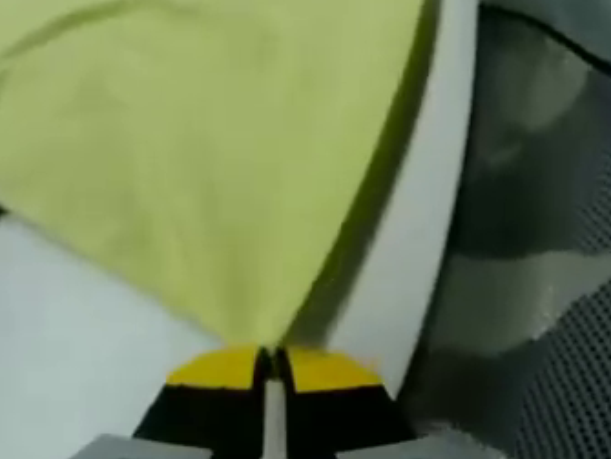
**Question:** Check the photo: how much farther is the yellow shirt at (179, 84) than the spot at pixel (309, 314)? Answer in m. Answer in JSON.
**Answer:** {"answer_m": 0.025}

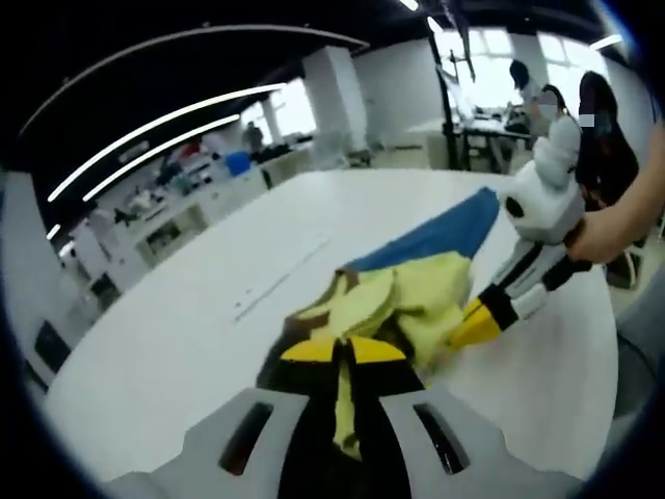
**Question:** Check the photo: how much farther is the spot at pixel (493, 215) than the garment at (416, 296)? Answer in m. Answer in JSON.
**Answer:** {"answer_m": 0.148}

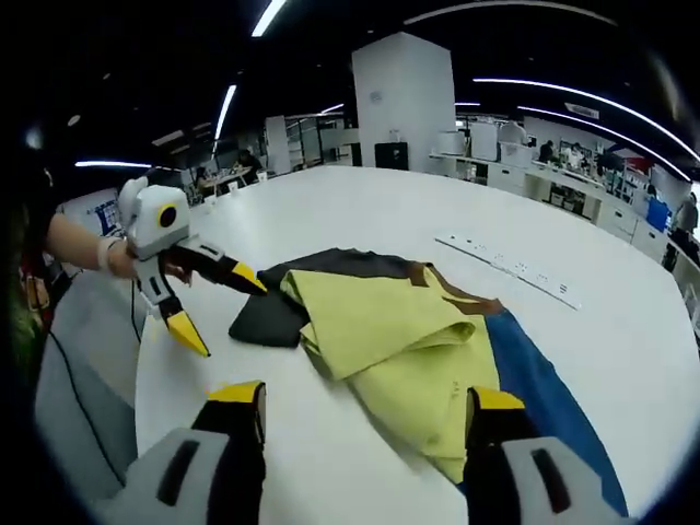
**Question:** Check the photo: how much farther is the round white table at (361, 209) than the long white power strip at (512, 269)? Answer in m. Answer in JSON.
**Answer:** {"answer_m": 0.298}

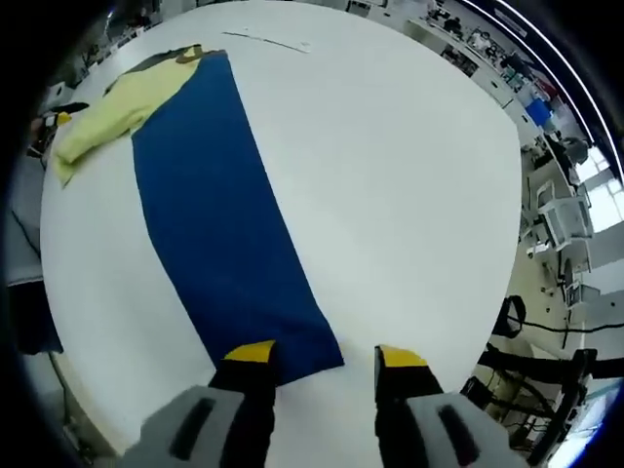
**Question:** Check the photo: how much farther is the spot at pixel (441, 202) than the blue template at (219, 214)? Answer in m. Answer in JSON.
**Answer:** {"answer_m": 0.048}

